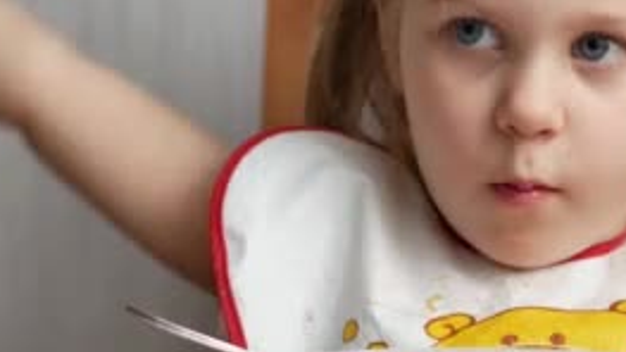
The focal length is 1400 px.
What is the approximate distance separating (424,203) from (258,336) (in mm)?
146

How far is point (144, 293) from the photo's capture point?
4.10 ft

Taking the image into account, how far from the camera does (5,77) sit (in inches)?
34.7

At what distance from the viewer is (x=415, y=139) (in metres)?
0.85

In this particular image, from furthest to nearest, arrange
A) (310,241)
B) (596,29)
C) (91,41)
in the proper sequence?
(91,41) > (310,241) > (596,29)

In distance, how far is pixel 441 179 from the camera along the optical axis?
838mm

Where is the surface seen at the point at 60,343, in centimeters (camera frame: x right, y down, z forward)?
(-22, 15, 128)

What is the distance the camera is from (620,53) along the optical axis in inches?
31.0

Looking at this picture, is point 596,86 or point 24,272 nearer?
point 596,86

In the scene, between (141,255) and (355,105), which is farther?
(141,255)

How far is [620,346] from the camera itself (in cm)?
83

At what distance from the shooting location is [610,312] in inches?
33.6

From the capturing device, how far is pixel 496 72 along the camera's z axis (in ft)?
2.57

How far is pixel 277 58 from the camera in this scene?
1.10m

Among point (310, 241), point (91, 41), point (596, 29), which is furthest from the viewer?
point (91, 41)

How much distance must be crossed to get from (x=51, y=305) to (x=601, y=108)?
0.65 meters

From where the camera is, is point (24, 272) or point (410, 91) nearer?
point (410, 91)

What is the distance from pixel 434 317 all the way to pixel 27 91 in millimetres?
289

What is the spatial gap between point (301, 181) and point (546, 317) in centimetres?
19

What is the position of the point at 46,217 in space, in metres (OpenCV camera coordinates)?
(-0.23, 0.04, 1.27)

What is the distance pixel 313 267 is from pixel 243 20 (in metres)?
0.38

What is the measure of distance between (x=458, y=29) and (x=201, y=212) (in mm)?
231

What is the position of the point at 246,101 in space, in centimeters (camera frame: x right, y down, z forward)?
(-6, -6, 122)
